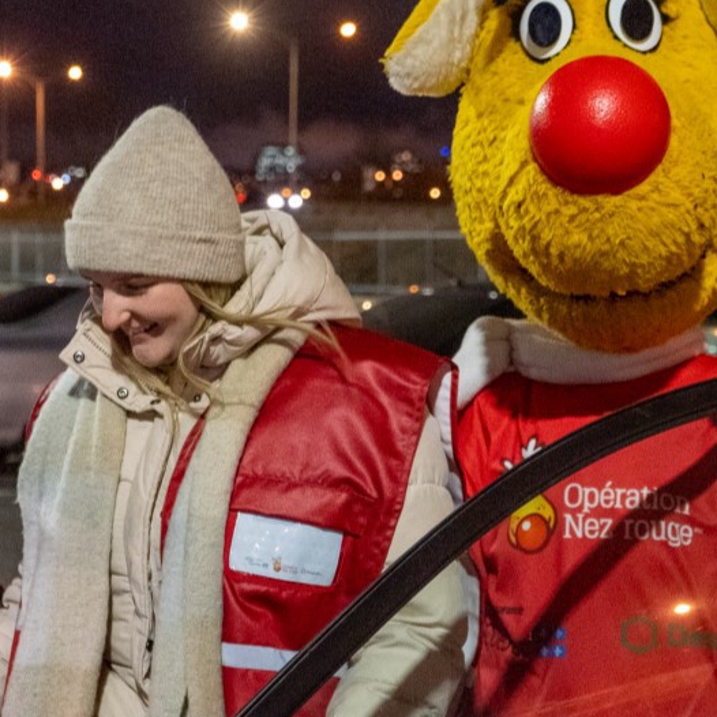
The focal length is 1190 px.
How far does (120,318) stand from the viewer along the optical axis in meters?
1.94

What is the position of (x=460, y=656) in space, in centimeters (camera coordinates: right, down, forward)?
(15, 44, 175)

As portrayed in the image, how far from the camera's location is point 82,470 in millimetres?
1880

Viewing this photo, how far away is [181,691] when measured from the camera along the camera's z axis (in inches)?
68.5

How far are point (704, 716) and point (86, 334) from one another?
1.15 metres

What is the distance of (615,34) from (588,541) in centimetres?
92

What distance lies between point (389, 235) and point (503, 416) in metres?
23.0

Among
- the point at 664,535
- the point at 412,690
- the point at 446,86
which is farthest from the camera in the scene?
the point at 446,86

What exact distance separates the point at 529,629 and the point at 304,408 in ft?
1.68

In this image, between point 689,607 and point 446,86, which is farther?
point 446,86

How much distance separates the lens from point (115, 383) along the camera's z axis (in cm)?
193

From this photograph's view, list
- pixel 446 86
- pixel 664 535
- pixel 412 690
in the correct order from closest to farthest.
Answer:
1. pixel 412 690
2. pixel 664 535
3. pixel 446 86

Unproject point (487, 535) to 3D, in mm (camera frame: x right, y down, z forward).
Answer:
(168, 231, 1553)

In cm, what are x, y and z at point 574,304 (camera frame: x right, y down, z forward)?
(39, -10, 211)

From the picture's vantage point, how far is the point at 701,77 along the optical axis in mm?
2099

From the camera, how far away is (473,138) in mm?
2192

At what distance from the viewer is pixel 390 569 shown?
134 cm

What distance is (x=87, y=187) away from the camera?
77.9 inches

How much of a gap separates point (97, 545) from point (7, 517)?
20.5ft

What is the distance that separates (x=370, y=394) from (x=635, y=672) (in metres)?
0.60

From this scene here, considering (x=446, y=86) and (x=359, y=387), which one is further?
(x=446, y=86)

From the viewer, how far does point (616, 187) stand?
191 cm

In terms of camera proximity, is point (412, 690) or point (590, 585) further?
point (590, 585)
